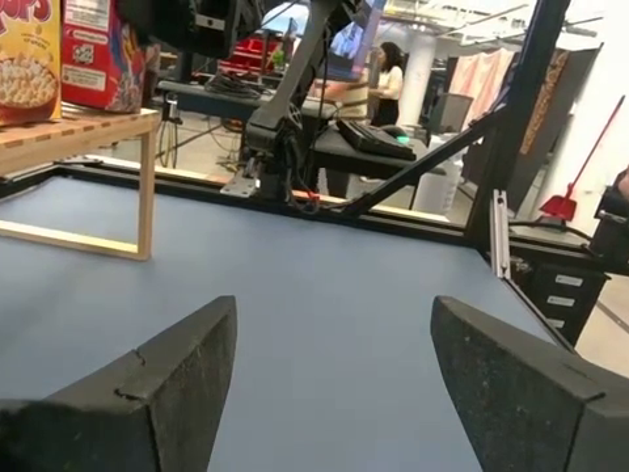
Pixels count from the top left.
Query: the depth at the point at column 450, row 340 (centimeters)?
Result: 9.7cm
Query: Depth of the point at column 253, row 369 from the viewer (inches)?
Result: 13.6in
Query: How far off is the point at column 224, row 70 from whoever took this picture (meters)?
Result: 1.218m
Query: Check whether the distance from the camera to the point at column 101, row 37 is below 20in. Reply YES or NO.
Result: YES
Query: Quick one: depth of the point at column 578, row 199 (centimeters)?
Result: 402.9cm
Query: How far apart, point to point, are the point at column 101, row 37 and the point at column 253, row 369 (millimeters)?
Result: 295mm
